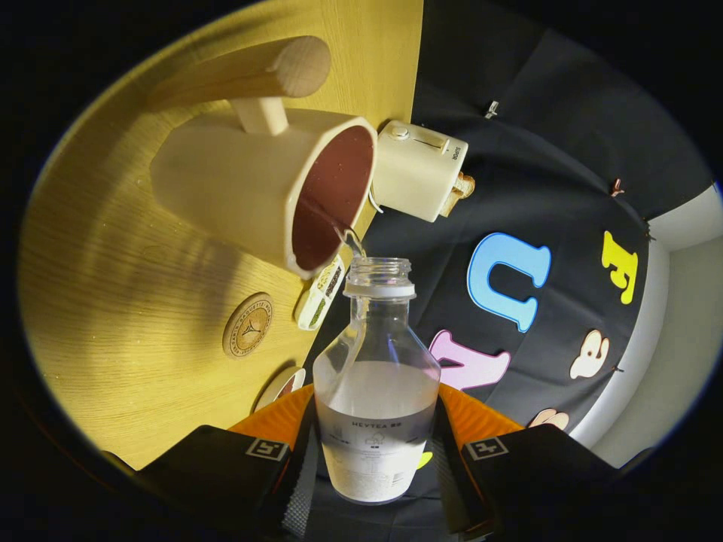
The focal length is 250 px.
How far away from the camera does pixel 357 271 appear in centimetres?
10.7

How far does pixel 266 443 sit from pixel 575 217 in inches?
45.17

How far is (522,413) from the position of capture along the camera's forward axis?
60.2 cm

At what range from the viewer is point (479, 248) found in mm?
711

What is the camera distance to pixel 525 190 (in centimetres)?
73.3

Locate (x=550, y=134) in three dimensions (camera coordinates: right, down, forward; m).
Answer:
(0.803, -0.709, 0.663)

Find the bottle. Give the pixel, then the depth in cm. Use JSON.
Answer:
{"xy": [375, 391], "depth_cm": 8.9}

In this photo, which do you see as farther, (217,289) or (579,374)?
(579,374)

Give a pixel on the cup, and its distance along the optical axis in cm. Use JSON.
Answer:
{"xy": [267, 188], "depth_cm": 6.0}

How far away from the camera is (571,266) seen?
67.3 centimetres

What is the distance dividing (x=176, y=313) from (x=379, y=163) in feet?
1.26

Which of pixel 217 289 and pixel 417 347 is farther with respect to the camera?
pixel 217 289

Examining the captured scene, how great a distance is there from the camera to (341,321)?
0.69m

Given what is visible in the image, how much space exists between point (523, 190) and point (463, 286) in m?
0.51

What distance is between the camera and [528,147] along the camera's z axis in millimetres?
743

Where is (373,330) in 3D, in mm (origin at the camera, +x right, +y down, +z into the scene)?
(5, 29, 102)

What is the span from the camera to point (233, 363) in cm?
21.9

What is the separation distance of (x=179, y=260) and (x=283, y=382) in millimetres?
309

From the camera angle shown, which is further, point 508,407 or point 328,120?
point 508,407
